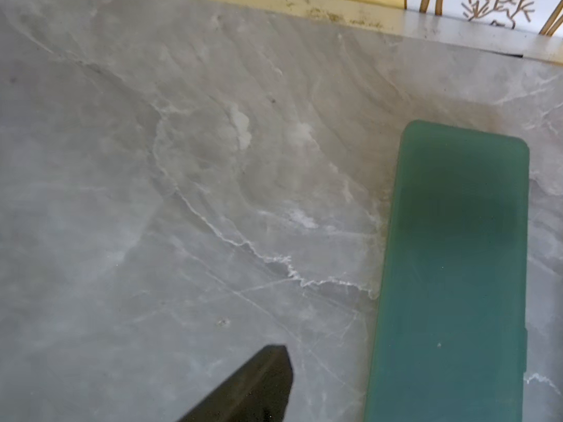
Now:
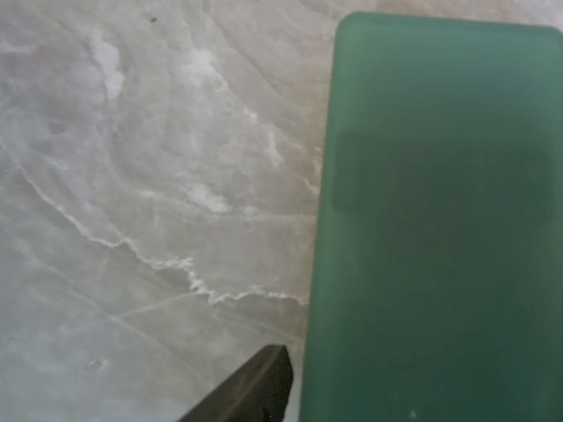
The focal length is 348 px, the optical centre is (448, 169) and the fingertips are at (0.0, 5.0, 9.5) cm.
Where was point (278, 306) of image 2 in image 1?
[345, 290]
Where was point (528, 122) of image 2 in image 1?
[505, 189]
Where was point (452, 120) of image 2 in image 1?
[465, 184]
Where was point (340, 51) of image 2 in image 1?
[404, 140]
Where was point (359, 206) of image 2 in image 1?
[412, 228]
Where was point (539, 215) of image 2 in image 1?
[509, 240]
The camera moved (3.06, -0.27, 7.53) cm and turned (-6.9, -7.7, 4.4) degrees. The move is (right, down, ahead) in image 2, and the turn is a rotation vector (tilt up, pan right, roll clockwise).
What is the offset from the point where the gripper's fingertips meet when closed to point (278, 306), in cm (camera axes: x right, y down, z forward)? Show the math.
In image 1: (345, 290)
Lens distortion: small
With the camera's turn undone = (345, 290) rotated by (6.9, 7.7, -4.4) degrees = (404, 247)
Shift in x = 404 - 278 = 126 px
Pixels from centre = 404 - 448 = -44 px
Depth = (focal length × move right - pixels from centre × move ahead) / shift = (348 × 3.06 - (-44) × 7.53) / 126 = (1064.88 - (-331.32)) / 126 = 1396.2 / 126 = 11.1 cm
Right of the camera ≈ -5.4 cm
Down from the camera ≈ 4.1 cm
Offset = (right, down, depth) - fingertips = (-5.4, 4.1, 11.1) - (0.0, 5.0, 9.5) = (-5.4, -0.9, 1.6) cm
Between the fingers? no
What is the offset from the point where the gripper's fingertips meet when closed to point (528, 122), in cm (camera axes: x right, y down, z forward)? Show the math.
In image 1: (505, 189)
Lens distortion: small
With the camera's turn undone = (505, 189) rotated by (6.9, 7.7, -4.4) degrees = (554, 141)
Shift in x = 554 - 528 = 26 px
Pixels from centre = 554 - 448 = 106 px
Depth = (focal length × move right - pixels from centre × move ahead) / shift = (348 × 3.06 - 106 × 7.53) / 26 = (1064.88 - 798.18) / 26 = 266.7 / 26 = 10.3 cm
Right of the camera = (x - centre x) × depth / focal length = (528 - 448) × 10.3 / 348 = 2.4 cm
Down from the camera = (y - centre y) × depth / focal length = (122 - 169) × 10.3 / 348 = -1.4 cm
Offset = (right, down, depth) - fingertips = (2.4, -1.4, 10.3) - (0.0, 5.0, 9.5) = (2.4, -6.4, 0.8) cm
Between the fingers? no
